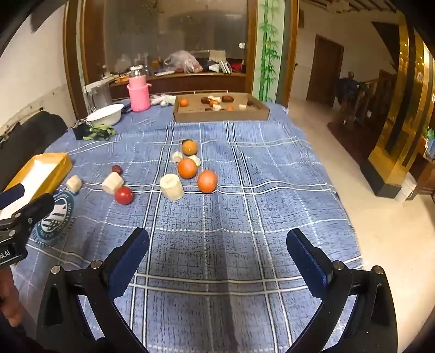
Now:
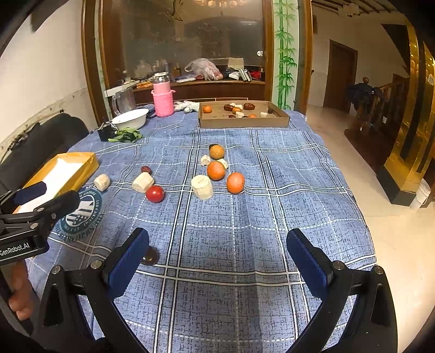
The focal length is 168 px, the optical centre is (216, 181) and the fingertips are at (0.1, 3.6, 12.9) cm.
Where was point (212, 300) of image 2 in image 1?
[183, 310]
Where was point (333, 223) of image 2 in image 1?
[315, 225]
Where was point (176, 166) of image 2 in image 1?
[147, 164]
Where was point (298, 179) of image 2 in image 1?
[276, 176]
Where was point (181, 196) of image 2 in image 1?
[150, 197]
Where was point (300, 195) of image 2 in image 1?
[278, 194]
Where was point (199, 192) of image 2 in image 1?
[168, 192]
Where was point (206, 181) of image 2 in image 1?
[175, 181]
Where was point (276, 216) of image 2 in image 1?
[251, 217]
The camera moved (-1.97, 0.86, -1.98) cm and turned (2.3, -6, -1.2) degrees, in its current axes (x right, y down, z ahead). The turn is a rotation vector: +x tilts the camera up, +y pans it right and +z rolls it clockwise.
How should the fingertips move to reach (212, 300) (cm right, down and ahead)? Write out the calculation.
In image 1: (183, 310)
Lens distortion: too large to triangulate
Depth by eye ≈ 15.5 cm
Right of the camera ≈ -0.4 cm
Down from the camera ≈ 13.5 cm
Offset = (right, down, depth) − fingertips = (-0.4, 13.5, 15.5) − (0.1, 3.6, 12.9) = (-0.5, 9.9, 2.6) cm
Between the fingers? no
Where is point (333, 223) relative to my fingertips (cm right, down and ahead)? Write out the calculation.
In image 1: (315, 225)
Lens distortion: too large to triangulate
Depth by eye ≈ 20.2 cm
Right of the camera ≈ 17.9 cm
Down from the camera ≈ 6.5 cm
Offset = (right, down, depth) − fingertips = (17.9, 6.5, 20.2) − (0.1, 3.6, 12.9) = (17.8, 2.9, 7.3) cm
Between the fingers? no
